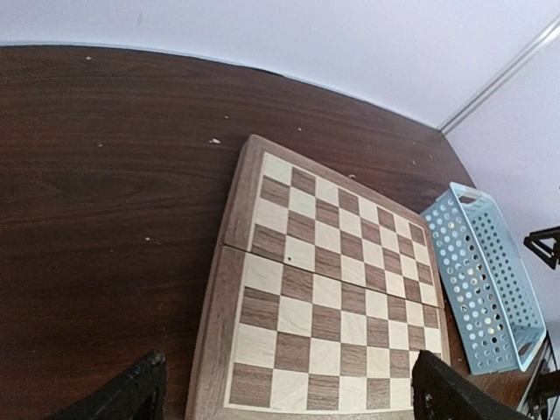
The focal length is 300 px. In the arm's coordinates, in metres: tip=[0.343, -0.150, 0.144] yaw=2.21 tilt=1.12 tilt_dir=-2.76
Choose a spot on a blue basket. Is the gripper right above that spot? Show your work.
Blue basket: at (486, 283)
Where the gripper would land: (215, 383)
Error right in the picture ≈ 0.332 m
Error up in the picture ≈ 0.113 m
Picture right, in the arm's axes = (cos(yaw), sin(yaw)) = (cos(2.21), sin(2.21)) = (-0.597, 0.803)
Picture up, in the arm's axes = (-sin(yaw), cos(yaw)) = (-0.803, -0.597)
Move = error right * picture right + error up * picture up = 0.332 * (-0.597, 0.803) + 0.113 * (-0.803, -0.597) = (-0.289, 0.199) m
New position = tip + move = (0.343, -0.150) + (-0.289, 0.199) = (0.054, 0.049) m
Distance to move = sqrt((-0.289)^2 + 0.199^2) = 0.351 m
Lined up (within 0.02 m)? 0.351 >= 0.02, so no
